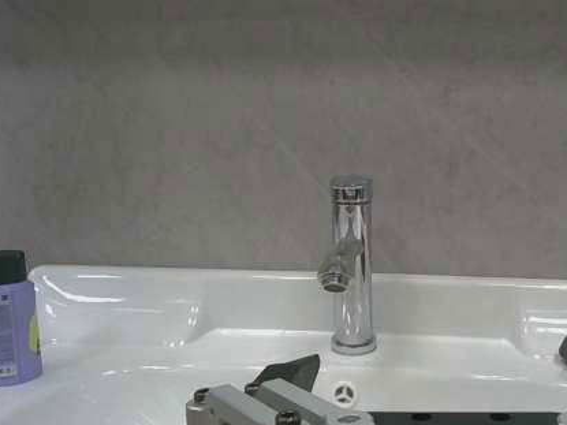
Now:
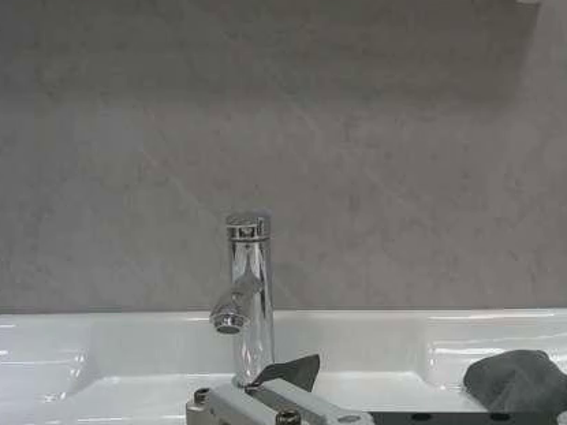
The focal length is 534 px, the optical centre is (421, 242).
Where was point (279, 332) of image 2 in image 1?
[376, 295]
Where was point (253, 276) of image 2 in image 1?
[355, 238]
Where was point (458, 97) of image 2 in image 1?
[563, 60]
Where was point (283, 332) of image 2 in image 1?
[380, 295]
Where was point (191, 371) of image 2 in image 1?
[294, 327]
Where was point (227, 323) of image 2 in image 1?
[334, 281]
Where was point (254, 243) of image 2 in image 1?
[356, 206]
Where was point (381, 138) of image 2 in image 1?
[482, 103]
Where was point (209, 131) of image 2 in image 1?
[314, 96]
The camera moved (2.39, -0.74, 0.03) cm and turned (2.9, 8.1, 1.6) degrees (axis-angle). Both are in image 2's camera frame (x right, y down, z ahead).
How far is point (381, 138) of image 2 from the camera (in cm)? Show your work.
Match in image 1: (482, 103)
Lens distortion: small
Corrected for the turn = (482, 103) rotated by (-2.9, -8.1, -1.6) degrees = (403, 132)
Parallax in x = 403 - 381 = 22 px
Pixels from centre = 403 - 421 = -18 px
Depth = (focal length * move right - pixels from centre * move ahead) / parallax = (534 * 2.39 - (-18) * 0.03) / 22 = (1276.26 - (-0.54)) / 22 = 1276.8 / 22 = 58.0 cm
